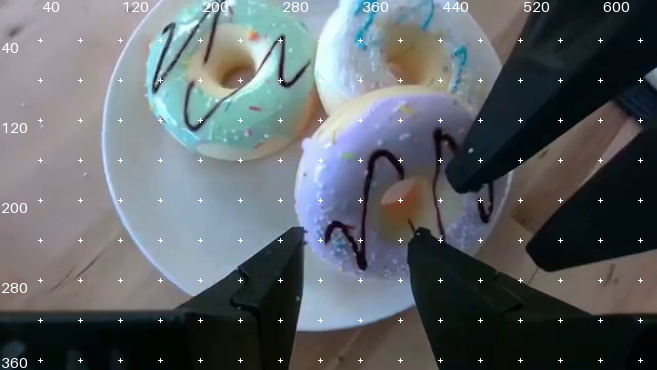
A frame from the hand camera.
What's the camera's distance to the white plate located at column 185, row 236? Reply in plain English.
Seen from the camera, the white plate located at column 185, row 236 lies at a depth of 16.2 centimetres.
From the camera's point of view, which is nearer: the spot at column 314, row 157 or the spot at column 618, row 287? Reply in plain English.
Of the spot at column 618, row 287 and the spot at column 314, row 157, the one nearer the lens is the spot at column 314, row 157.
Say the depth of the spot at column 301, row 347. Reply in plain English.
The z-distance from the camera to the spot at column 301, row 347 is 16.3 centimetres.
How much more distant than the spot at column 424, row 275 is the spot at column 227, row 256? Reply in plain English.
The spot at column 227, row 256 is farther from the camera than the spot at column 424, row 275 by 7.3 centimetres.
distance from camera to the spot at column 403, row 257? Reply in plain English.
Looking through the camera, the spot at column 403, row 257 is about 13.0 centimetres away.
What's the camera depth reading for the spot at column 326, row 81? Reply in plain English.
The camera sees the spot at column 326, row 81 at a depth of 13.8 centimetres.
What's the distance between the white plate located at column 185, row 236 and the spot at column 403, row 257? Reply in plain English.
The segment joining the white plate located at column 185, row 236 and the spot at column 403, row 257 has a length of 10.4 centimetres.
